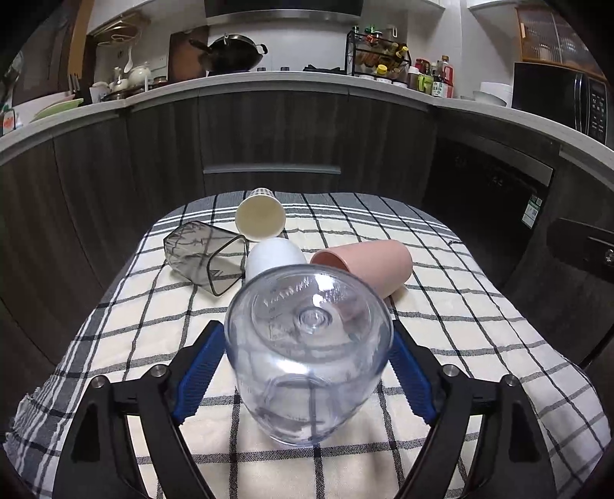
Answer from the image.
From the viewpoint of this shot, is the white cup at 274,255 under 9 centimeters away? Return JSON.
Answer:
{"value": false}
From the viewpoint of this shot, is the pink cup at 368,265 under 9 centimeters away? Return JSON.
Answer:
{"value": false}
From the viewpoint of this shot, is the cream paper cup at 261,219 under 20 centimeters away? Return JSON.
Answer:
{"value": false}
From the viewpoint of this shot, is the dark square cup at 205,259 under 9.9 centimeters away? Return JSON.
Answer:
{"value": false}
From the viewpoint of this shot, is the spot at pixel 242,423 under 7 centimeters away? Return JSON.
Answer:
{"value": false}
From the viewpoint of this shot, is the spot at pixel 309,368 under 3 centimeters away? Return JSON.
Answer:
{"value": false}
